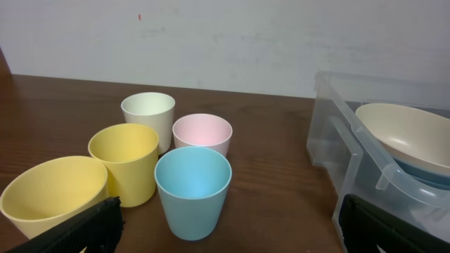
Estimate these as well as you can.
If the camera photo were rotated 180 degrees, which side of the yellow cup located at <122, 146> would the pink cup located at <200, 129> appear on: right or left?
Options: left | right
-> left
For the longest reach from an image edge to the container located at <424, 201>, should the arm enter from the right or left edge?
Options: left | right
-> left
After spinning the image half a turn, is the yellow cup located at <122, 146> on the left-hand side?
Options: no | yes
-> no
